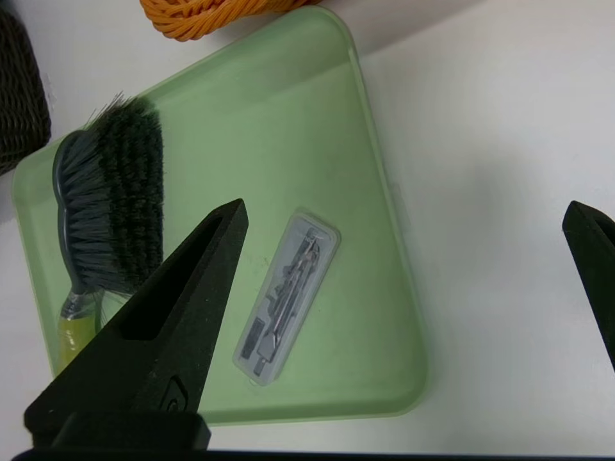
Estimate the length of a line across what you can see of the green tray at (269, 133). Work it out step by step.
Actual size: about 27.4 cm
Edge pixels: (238, 42), (321, 418)
Apparent size = sqrt((321 - 238)^2 + (418 - 42)^2) = 385 px
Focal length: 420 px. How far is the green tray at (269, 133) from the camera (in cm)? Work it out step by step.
Depth = focal length * actual size / apparent size = 420 * 27.4 / 385 = 29.9 cm
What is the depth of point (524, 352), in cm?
23.8
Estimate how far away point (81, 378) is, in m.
0.06
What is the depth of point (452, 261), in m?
0.25
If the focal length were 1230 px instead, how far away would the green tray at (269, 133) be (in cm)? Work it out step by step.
Depth = focal length * actual size / apparent size = 1230 * 27.4 / 385 = 87.5 cm
